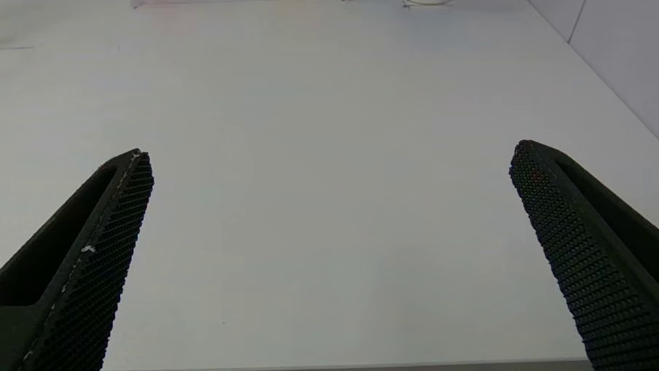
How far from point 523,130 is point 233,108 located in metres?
0.21

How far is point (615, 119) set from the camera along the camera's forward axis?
1.191 ft

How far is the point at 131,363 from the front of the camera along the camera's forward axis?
21.5 cm

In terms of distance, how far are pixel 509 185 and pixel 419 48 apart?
0.601ft

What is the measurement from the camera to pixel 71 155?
319 mm

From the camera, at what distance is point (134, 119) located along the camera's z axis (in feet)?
1.15

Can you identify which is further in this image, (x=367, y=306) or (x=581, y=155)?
(x=581, y=155)

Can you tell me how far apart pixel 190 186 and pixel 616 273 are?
0.840 feet

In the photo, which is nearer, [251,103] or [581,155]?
[581,155]

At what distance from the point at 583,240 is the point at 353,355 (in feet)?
0.49

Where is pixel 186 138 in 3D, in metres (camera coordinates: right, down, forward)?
(-0.103, -0.033, 0.336)

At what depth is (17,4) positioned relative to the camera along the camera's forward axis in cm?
51.0

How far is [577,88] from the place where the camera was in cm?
39.4

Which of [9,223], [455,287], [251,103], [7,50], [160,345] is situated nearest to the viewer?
[160,345]

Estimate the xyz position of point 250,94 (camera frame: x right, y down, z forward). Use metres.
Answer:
(-0.064, -0.072, 0.377)

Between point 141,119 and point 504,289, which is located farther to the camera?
point 141,119

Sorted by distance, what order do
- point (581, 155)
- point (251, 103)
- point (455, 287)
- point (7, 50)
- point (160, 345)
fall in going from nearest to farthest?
point (160, 345) → point (455, 287) → point (581, 155) → point (251, 103) → point (7, 50)

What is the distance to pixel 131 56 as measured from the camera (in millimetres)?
423

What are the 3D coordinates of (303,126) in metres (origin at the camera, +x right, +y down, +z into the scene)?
(-0.020, -0.043, 0.349)

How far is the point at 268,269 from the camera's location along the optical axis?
0.26m

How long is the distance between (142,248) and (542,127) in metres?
0.29

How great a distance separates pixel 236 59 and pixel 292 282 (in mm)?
243

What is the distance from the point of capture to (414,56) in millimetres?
427
